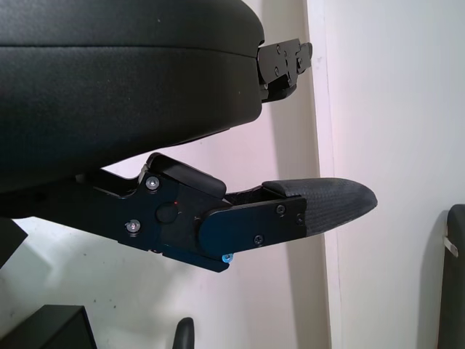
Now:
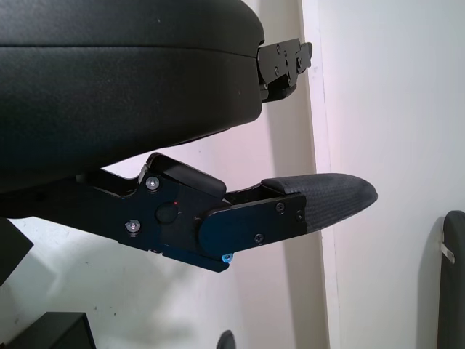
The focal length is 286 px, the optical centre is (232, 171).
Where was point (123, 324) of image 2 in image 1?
[123, 318]
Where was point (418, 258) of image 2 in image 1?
[421, 252]
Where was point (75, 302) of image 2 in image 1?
[74, 295]
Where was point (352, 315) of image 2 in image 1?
[354, 309]
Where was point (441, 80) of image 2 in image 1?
[448, 70]
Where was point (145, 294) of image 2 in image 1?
[145, 287]
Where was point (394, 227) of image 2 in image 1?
[398, 220]
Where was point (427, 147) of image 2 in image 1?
[432, 140]
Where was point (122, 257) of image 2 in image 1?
[122, 249]
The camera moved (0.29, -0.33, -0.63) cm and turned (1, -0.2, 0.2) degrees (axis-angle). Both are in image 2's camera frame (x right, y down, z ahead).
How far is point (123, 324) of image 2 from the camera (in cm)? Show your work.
Match in image 1: (123, 318)
Lens distortion: small
With the camera's turn undone = (123, 318) rotated by (-1, 0.2, -0.2) degrees = (124, 325)
Disparity in x = 124 - 123 = 1 px, too small to triangulate
Depth by eye: about 19.7 cm
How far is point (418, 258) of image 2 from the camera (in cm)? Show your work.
Match in image 1: (421, 252)
Lens distortion: small
With the camera's turn undone = (421, 252) rotated by (-1, 0.2, -0.2) degrees = (424, 257)
Disparity in x = 424 - 418 = 6 px, too small to triangulate
Depth by eye: about 34.7 cm
